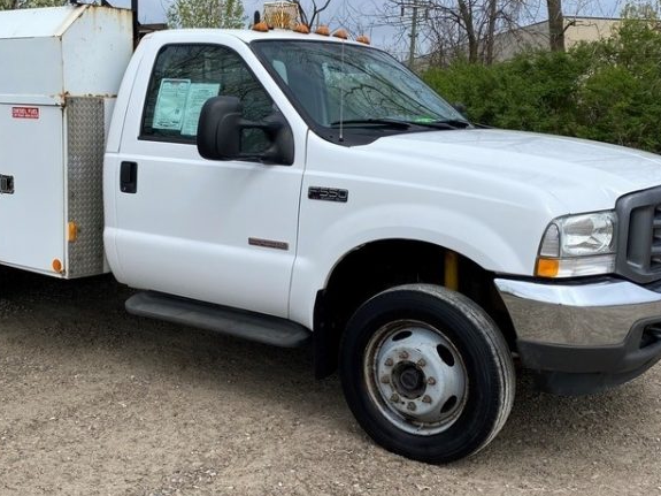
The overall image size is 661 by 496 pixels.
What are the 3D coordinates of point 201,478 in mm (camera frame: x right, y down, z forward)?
(-611, 1089, 4153)

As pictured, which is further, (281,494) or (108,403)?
(108,403)

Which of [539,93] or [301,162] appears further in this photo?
[539,93]

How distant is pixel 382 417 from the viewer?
14.6 feet

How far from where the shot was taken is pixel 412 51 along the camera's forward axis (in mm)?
25052

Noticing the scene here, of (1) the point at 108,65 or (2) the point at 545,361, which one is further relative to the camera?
(1) the point at 108,65

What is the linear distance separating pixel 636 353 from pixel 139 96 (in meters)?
3.14

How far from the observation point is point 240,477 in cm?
419

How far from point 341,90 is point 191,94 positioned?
891 mm

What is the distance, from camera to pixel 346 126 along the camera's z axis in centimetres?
478

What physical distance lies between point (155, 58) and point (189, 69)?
0.92 feet

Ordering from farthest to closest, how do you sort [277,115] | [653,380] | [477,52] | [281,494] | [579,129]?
[477,52]
[579,129]
[653,380]
[277,115]
[281,494]

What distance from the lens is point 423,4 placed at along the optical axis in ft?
81.5

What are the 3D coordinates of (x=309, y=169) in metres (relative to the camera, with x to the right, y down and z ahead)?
(-0.11, -0.41, 4.60)

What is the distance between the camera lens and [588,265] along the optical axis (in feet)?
13.2

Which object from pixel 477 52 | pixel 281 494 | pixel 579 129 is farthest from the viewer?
pixel 477 52

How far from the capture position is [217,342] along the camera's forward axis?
6.27 metres

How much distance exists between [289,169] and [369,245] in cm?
59

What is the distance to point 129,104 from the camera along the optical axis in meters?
5.33

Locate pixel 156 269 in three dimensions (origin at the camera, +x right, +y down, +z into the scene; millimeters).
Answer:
(-1040, 131, 5222)

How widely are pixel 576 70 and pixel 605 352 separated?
48.2 ft

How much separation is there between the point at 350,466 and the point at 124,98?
262 cm

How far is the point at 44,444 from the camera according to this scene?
4.46 metres
